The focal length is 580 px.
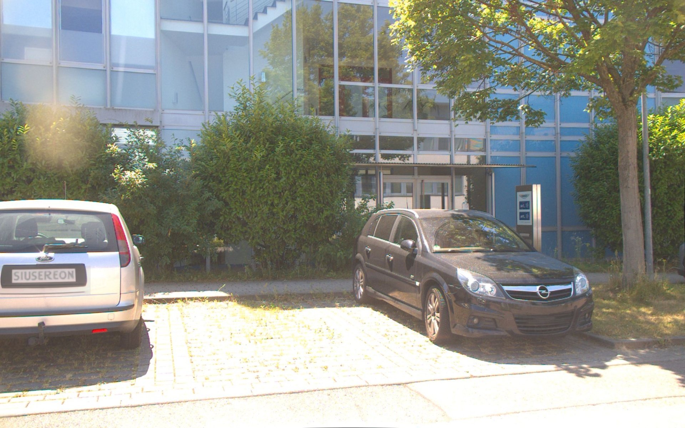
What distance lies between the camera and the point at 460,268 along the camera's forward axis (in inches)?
249

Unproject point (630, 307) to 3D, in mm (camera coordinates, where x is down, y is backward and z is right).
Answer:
(1331, -8261, 4057)

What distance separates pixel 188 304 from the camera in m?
9.05

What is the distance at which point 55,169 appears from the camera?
407 inches

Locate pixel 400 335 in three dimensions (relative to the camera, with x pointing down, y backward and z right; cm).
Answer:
(146, -706, 64)

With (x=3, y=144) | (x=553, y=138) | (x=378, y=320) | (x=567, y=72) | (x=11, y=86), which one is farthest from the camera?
(x=553, y=138)

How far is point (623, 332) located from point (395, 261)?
285cm

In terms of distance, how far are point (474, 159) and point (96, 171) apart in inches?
469

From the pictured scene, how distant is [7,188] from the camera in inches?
395

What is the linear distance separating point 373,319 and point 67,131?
661cm

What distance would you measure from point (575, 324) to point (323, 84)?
19793 mm

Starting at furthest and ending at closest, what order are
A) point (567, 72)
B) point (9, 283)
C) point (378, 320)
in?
point (567, 72) > point (378, 320) > point (9, 283)

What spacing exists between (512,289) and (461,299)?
538 mm

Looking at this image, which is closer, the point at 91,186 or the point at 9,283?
the point at 9,283

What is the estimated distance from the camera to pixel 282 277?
11648 millimetres

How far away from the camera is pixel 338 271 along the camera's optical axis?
13.1m

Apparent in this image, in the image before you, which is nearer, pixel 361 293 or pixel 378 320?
pixel 378 320

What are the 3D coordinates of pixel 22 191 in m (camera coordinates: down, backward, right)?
(-0.32, -10.02, -5.67)

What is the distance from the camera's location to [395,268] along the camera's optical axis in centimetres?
768

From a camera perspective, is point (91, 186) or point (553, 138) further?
point (553, 138)

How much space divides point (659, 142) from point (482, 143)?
16.9 ft

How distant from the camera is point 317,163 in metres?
11.8

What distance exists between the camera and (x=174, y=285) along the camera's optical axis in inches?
414
